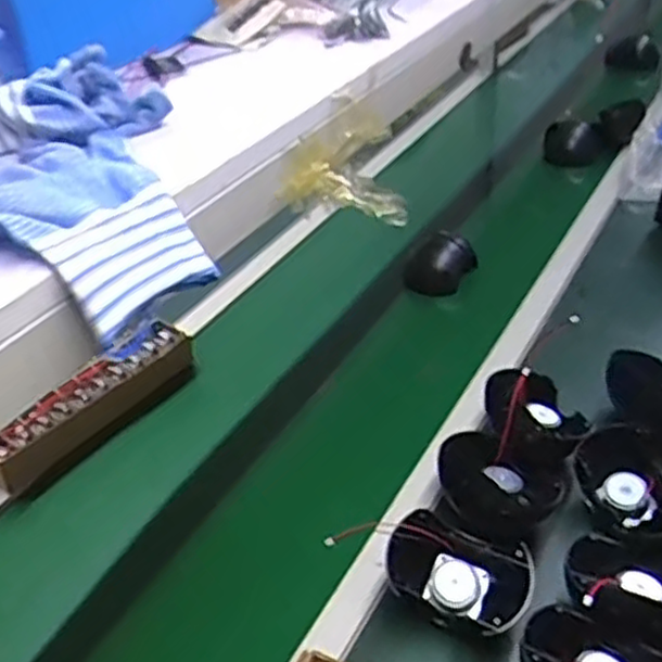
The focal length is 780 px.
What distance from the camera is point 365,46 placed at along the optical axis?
612 millimetres

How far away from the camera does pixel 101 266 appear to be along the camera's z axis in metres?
0.374

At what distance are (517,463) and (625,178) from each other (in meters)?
0.843

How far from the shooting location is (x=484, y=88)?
1909 millimetres

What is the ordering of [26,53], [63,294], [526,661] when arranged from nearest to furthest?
[63,294], [26,53], [526,661]

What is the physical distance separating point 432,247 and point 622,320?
0.969ft

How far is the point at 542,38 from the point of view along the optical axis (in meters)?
2.413

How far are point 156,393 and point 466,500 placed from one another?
0.477 metres

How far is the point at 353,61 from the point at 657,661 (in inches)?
21.91

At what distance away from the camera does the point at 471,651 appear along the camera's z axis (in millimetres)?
726

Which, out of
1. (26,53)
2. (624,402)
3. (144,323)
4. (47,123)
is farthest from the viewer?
(144,323)

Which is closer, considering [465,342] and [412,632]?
[412,632]

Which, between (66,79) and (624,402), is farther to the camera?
(624,402)

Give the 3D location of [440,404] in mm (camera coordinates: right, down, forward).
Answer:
(166, 111, 1192)

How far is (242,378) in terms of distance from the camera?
3.760 ft

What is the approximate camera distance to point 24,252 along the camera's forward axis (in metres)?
0.363

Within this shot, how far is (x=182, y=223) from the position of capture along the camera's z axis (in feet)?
1.341

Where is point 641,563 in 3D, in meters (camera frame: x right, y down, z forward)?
(0.292, 0.218, 0.745)

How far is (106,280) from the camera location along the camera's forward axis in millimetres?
374

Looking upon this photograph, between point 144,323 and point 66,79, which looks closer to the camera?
point 66,79

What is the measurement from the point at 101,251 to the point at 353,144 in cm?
25.3

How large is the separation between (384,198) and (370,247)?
23.77 inches

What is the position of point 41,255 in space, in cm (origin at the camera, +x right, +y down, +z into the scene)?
(-13.6, -3.5, 36.1)
